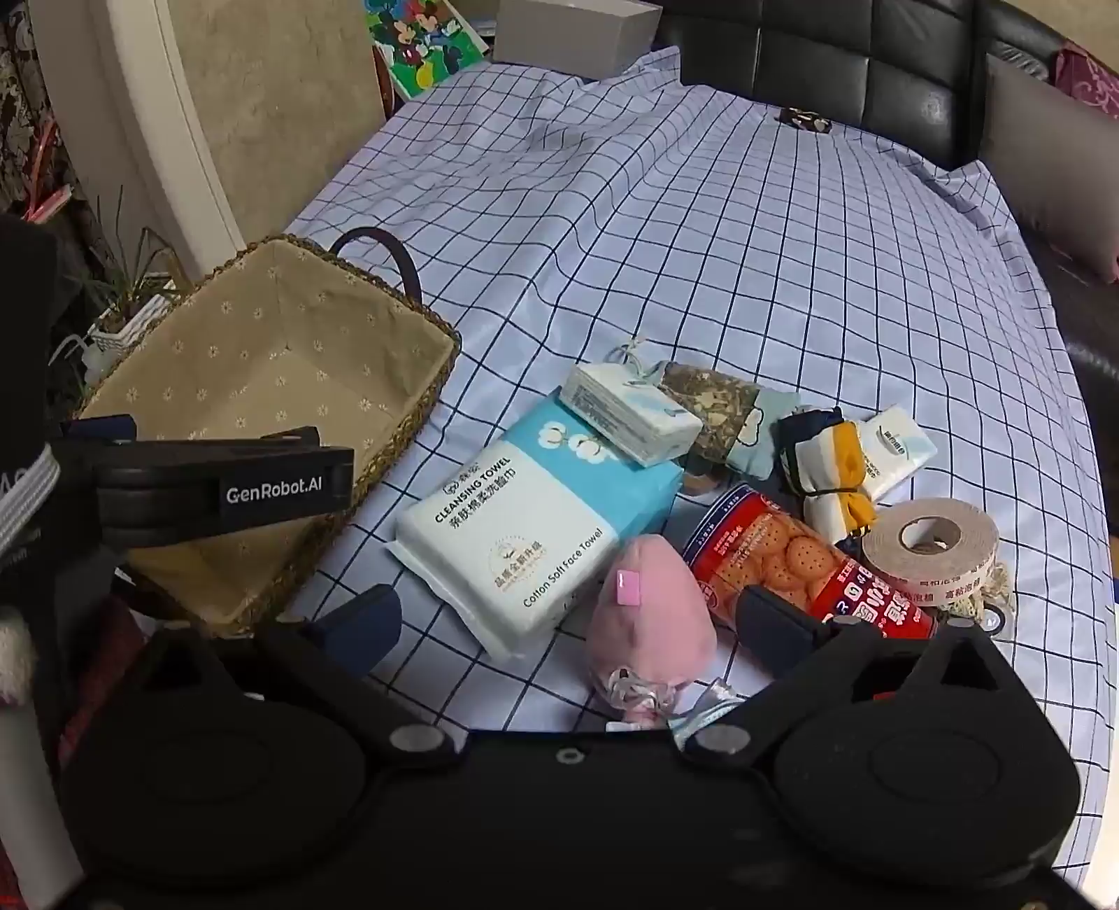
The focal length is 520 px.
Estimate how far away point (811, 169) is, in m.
0.561
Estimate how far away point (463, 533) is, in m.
0.272
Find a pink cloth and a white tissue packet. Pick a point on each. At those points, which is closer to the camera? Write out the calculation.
Pink cloth: at (650, 649), depth ≈ 22.8 cm
White tissue packet: at (530, 523), depth ≈ 27.6 cm
Compare the depths: 22.8 < 27.6
Closer to the camera: pink cloth
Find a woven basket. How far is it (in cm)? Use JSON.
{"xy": [289, 336], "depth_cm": 35.5}
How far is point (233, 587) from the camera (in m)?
0.273
